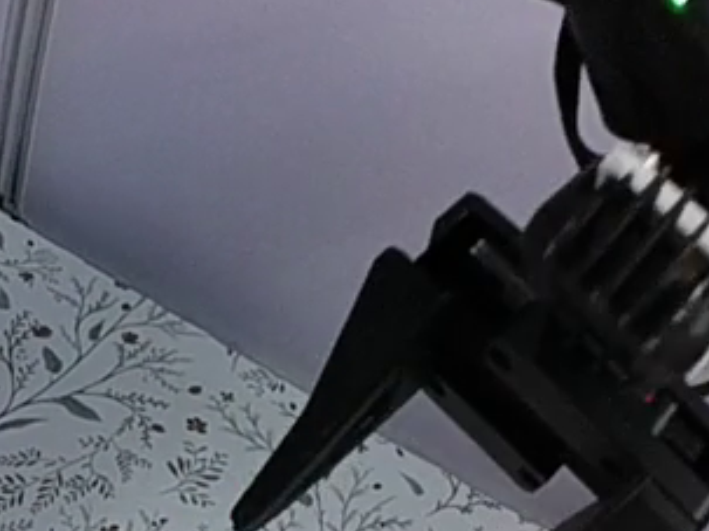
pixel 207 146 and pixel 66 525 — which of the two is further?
pixel 207 146

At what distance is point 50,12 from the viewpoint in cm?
68.5

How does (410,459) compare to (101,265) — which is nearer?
(410,459)

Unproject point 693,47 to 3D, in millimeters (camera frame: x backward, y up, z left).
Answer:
(-198, 59, -92)

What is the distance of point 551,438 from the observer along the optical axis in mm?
222

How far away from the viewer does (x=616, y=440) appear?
189 mm

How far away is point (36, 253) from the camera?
68.6cm

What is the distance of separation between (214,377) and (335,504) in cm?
14.8

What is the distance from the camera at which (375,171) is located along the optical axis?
640 mm

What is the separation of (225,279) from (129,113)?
17.7cm

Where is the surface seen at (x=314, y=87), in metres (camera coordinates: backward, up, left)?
(-0.630, 0.143, 0.031)

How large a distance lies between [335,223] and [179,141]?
0.160 metres

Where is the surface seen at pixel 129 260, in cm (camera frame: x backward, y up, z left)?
(-76.1, 0.6, 22.0)

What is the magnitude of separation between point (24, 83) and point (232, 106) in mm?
223

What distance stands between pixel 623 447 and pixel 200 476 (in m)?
0.412

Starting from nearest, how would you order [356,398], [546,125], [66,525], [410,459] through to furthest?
[356,398]
[66,525]
[546,125]
[410,459]

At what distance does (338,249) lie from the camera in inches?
26.72

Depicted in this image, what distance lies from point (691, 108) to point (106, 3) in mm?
586

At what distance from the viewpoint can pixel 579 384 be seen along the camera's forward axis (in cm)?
19.6

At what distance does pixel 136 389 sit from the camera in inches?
23.41

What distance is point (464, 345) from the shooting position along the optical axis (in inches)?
8.81

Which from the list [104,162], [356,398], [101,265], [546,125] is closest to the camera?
[356,398]

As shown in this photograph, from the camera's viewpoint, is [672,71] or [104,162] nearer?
[672,71]
